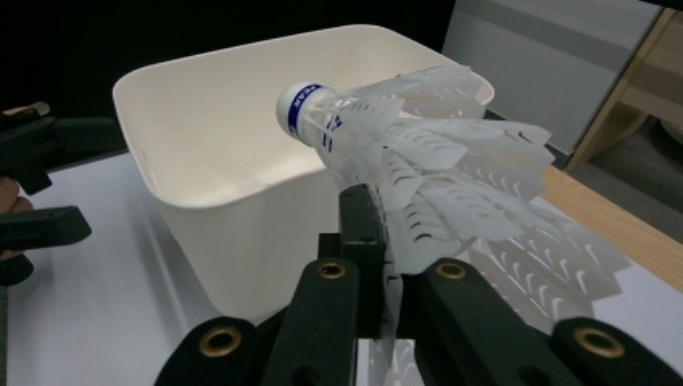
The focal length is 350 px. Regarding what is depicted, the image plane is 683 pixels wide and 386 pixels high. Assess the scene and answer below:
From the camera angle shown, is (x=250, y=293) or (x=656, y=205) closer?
(x=250, y=293)

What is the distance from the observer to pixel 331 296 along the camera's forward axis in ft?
0.201

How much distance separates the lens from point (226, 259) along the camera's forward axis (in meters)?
0.210

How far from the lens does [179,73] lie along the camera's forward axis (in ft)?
0.953

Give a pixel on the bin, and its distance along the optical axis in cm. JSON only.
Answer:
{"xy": [208, 121], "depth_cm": 33.2}

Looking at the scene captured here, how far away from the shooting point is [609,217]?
1.331ft

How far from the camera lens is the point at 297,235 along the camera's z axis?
22.6 cm

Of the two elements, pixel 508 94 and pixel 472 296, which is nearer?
pixel 472 296

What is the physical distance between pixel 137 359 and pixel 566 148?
1.546 m

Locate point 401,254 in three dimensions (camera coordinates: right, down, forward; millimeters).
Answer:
(13, 14, 76)

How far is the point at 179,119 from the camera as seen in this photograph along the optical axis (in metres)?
0.313

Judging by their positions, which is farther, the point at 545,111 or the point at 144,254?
the point at 545,111

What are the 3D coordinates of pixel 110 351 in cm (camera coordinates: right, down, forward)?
(-17.3, 11.9, 26.0)

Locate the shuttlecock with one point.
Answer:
(418, 161)

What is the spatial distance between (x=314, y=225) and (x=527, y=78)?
141.4 cm

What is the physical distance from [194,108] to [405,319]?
30.2 cm

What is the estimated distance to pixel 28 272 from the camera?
26.9 centimetres

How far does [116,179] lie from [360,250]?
40.7cm

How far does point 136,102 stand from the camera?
272 mm
